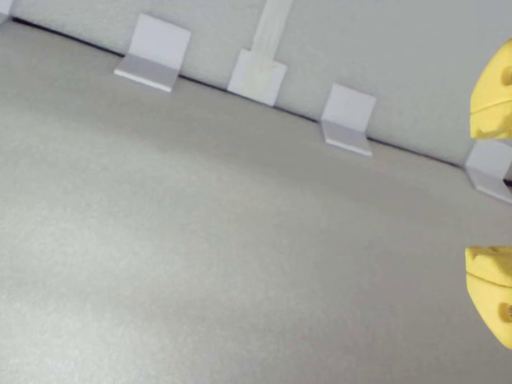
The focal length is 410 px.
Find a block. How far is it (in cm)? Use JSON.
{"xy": [150, 64], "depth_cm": 57.2}
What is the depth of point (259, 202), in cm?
48.9
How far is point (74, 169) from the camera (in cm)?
43.8
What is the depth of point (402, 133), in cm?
64.6
